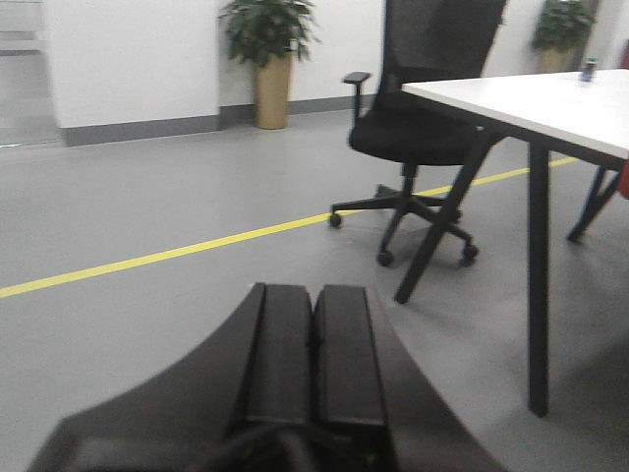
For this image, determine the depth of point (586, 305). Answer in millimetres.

1751 mm.

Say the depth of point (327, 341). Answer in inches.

3.8 in.

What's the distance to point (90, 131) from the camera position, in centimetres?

311.6 cm.

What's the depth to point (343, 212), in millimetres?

2339 mm.

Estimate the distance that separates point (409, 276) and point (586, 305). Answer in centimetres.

67.9 cm.

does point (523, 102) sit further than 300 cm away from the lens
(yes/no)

No.

